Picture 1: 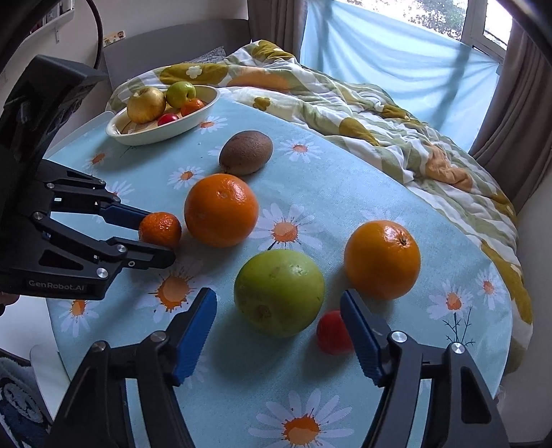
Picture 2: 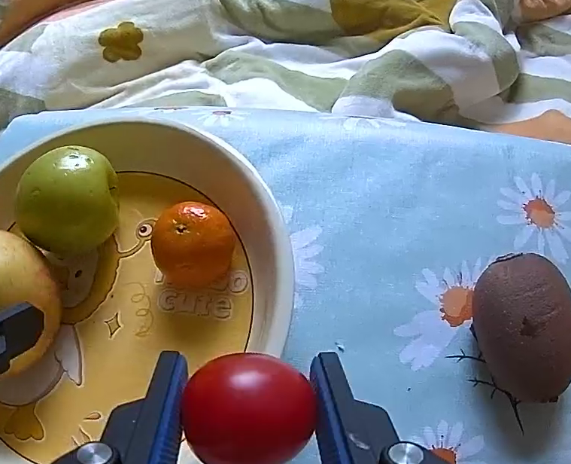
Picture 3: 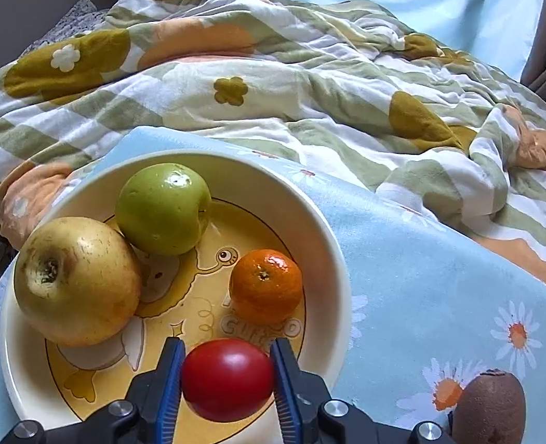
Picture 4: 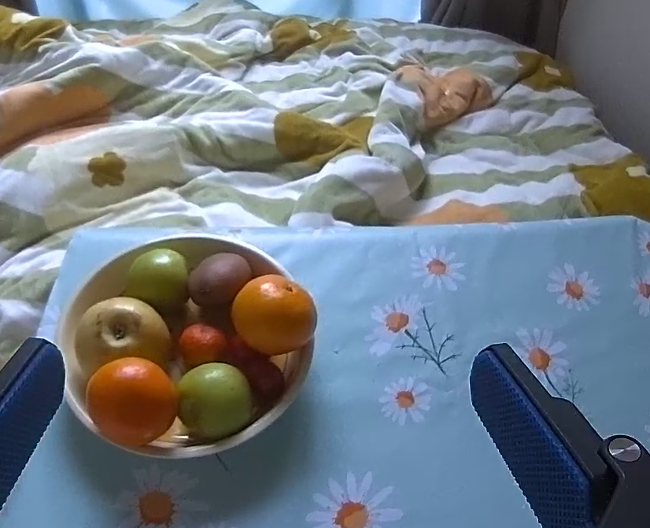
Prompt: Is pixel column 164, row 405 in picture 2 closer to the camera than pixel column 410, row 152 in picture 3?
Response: Yes.

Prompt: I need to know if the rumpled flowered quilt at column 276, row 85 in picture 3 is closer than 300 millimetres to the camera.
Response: No.

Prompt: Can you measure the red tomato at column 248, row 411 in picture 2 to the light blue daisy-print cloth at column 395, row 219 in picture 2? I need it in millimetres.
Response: 156 millimetres.

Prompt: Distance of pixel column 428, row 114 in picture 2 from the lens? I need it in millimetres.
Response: 445 millimetres.

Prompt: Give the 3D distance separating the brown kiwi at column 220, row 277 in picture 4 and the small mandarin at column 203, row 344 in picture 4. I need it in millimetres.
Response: 54 millimetres.

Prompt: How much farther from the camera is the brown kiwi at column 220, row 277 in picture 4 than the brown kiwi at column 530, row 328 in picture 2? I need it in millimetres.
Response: 203 millimetres.

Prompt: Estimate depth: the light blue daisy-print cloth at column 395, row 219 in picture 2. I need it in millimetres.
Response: 231 millimetres.

